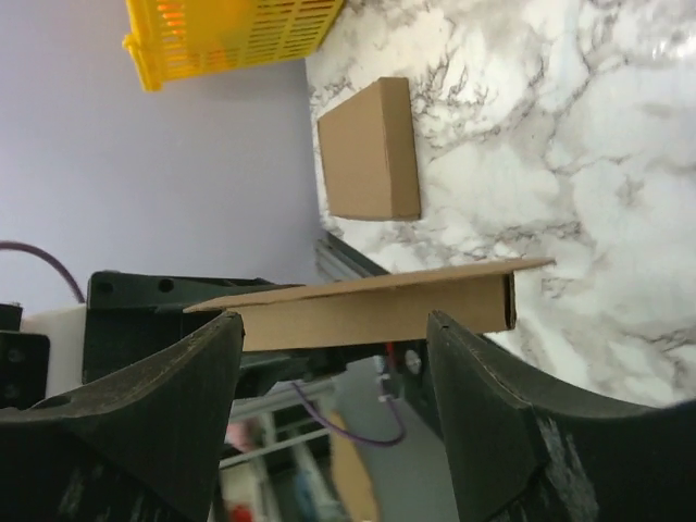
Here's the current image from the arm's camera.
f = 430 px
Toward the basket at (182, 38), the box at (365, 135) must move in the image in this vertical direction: up.
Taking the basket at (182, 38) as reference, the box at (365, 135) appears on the right side in the photo.
